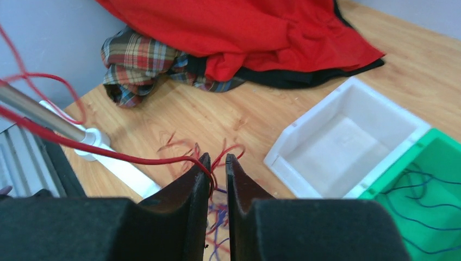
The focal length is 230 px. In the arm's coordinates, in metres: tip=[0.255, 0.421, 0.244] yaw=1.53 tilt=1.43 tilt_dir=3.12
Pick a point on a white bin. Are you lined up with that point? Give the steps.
White bin: at (348, 138)
Where the gripper would land if it went straight down: (247, 224)
Gap right in the image ≈ 0.171 m
Gap up in the image ≈ 0.128 m
Image right, in the arm's axes = (cos(yaw), sin(yaw)) = (cos(1.53), sin(1.53)) = (0.041, 0.999)
Image up, in the arm's axes = (-sin(yaw), cos(yaw)) = (-0.999, 0.041)
Move = gap right * image right + gap up * image up = 0.171 * (0.041, 0.999) + 0.128 * (-0.999, 0.041) = (-0.121, 0.176) m
Target = tip + move = (0.255, 0.421) + (-0.121, 0.176) = (0.134, 0.597) m
Distance to move = sqrt((-0.121)^2 + 0.176^2) = 0.214 m
Lined up (within 0.02 m)? 0.214 >= 0.02, so no
